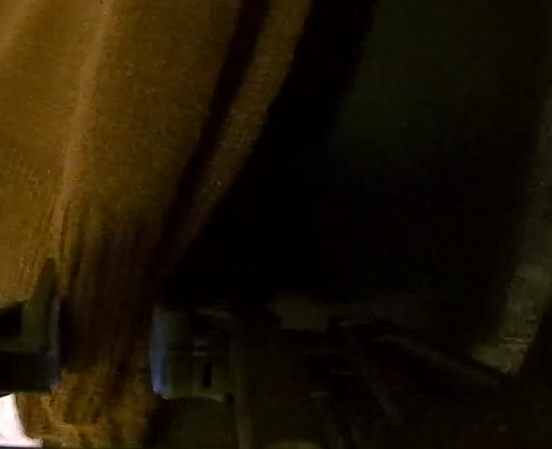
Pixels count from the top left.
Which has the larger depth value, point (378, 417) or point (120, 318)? I'd go with point (120, 318).
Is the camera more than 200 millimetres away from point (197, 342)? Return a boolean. false
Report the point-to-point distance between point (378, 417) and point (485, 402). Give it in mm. They're about 15 millimetres apart.
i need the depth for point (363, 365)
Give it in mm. Point (363, 365) sits about 90 millimetres away.
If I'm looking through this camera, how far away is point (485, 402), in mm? The depth is 78 millimetres.
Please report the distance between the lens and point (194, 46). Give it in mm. Looks like 110 millimetres.
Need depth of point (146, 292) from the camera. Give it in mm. 116 millimetres.
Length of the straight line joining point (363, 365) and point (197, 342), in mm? I'd say 30 millimetres.
